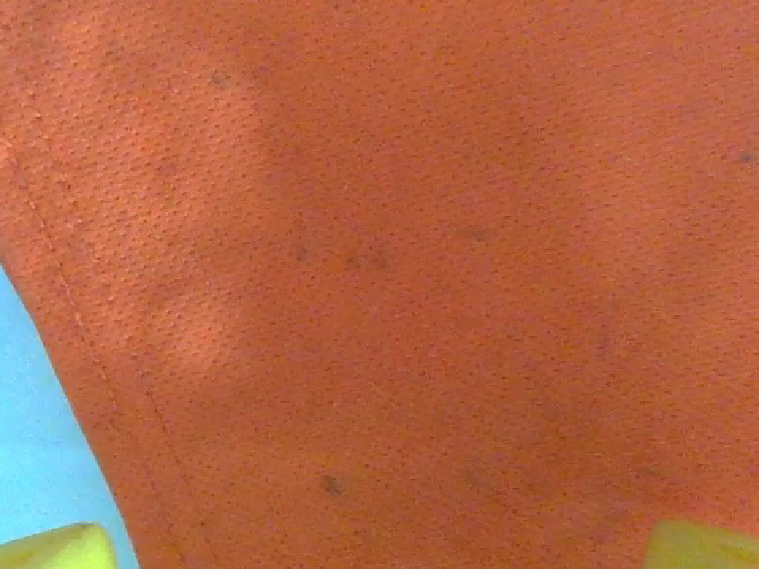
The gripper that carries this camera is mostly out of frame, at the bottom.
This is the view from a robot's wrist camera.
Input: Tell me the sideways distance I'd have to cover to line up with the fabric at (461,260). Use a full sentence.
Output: The lateral shift required before the jaws line up with the fabric at (461,260) is 1.3 centimeters to the right.
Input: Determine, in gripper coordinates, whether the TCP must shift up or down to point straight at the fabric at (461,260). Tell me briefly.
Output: You'd move up.
